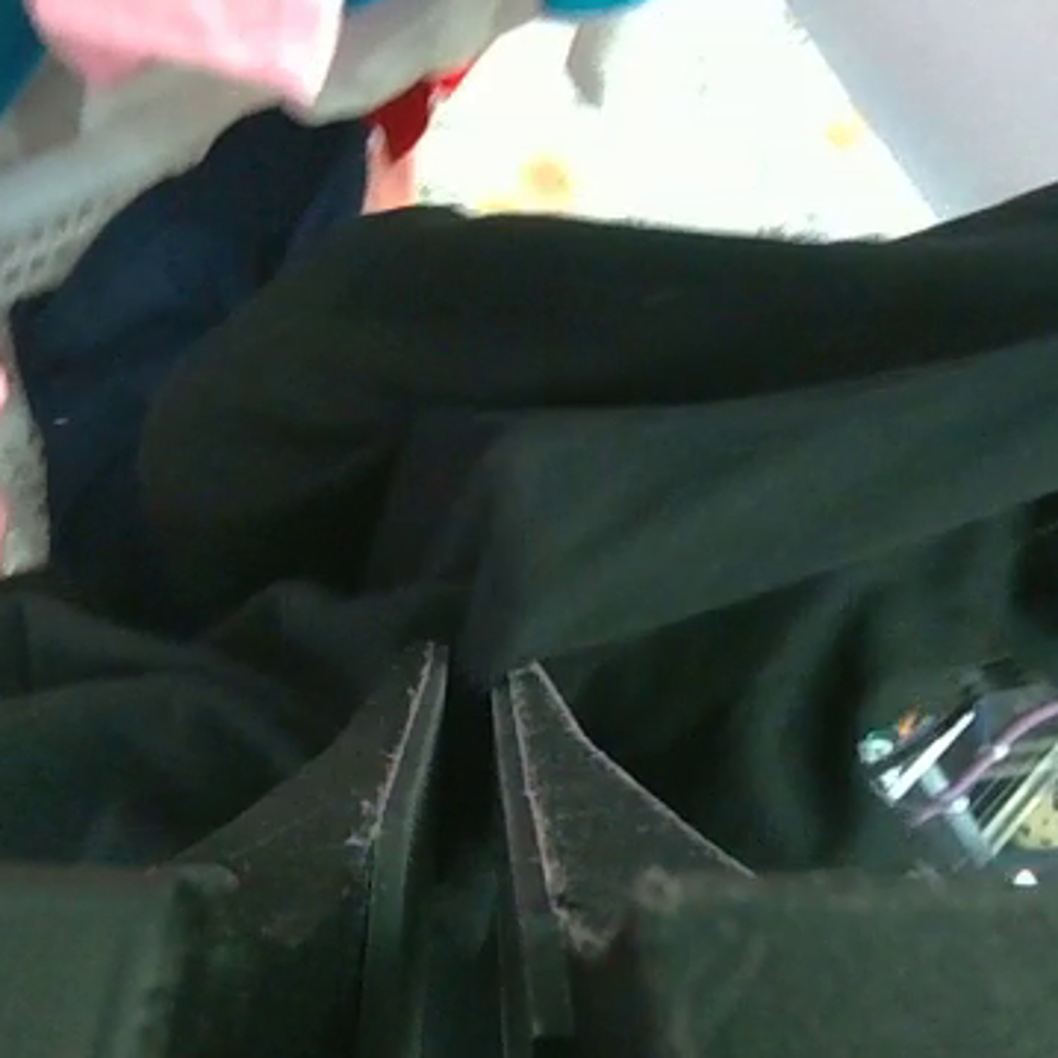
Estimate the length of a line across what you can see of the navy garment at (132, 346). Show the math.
Physical size ≈ 17.0 cm
Endpoints: (47, 481), (281, 112)
Size in the image = √((281 − 47)² + (481 − 112)²) = 437 px
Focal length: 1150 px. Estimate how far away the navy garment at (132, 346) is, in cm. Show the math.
Depth = focal length × physical size / size in the image = 1150 × 17.0 / 437 = 44.7 cm
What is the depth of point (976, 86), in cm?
74.2
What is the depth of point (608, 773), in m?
0.10
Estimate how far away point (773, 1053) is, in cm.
3.2
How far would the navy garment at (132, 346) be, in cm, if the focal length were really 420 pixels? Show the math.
Depth = focal length × physical size / size in the image = 420 × 17.0 / 437 = 16.3 cm
